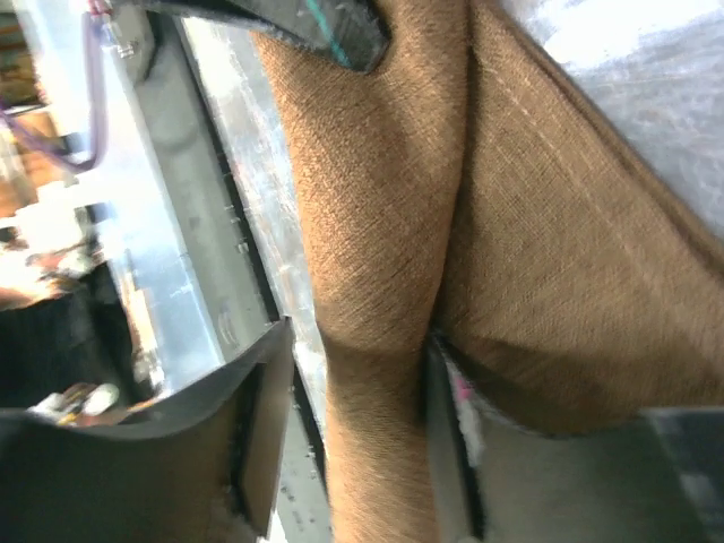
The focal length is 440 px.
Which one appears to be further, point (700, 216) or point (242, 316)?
point (242, 316)

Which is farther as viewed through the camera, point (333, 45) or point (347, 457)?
point (347, 457)

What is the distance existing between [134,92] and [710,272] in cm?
37.5

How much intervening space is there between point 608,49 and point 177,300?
0.407 meters

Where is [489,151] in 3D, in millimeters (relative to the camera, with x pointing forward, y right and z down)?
(114, 33, -31)

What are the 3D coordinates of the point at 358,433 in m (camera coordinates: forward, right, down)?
(0.134, -0.001, 0.049)

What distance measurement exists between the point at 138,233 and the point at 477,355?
43.8cm

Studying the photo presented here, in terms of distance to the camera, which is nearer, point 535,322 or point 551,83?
point 551,83

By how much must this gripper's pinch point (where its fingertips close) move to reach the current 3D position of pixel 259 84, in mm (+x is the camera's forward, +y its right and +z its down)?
(44, -42, -103)

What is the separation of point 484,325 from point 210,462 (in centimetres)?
8.9

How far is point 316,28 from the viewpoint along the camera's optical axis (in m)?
0.103

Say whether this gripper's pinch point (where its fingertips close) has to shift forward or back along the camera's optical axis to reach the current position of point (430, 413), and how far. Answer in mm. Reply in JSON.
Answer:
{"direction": "back", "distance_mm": 27}

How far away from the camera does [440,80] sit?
10.5 cm

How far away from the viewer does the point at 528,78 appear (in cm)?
10.0

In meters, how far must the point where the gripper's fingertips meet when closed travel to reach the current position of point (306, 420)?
0.140

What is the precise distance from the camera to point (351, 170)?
114mm

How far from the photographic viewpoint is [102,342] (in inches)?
37.59

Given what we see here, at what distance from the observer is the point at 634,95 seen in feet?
0.278

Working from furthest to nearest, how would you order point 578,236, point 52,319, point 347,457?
point 52,319 > point 347,457 > point 578,236

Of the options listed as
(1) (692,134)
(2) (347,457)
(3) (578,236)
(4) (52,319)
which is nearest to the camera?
(1) (692,134)

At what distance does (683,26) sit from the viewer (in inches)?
3.00

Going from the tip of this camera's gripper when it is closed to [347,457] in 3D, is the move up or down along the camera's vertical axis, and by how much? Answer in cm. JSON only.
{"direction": "down", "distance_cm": 3.8}

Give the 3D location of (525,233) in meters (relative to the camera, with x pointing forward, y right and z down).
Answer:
(0.112, 0.042, -0.010)

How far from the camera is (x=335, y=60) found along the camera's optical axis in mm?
109

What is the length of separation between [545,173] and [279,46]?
75 millimetres

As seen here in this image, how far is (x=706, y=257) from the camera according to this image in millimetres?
83

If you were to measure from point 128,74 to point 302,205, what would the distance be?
0.271 meters
